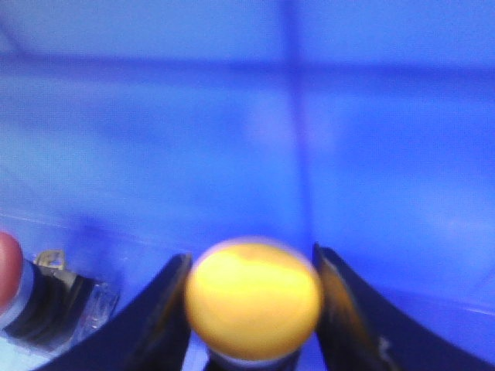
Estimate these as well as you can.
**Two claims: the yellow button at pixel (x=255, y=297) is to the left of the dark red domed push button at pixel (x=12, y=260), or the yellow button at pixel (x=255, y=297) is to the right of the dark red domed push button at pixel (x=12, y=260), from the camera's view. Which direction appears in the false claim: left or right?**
left

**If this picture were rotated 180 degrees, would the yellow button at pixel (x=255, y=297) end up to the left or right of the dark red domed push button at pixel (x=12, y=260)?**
left

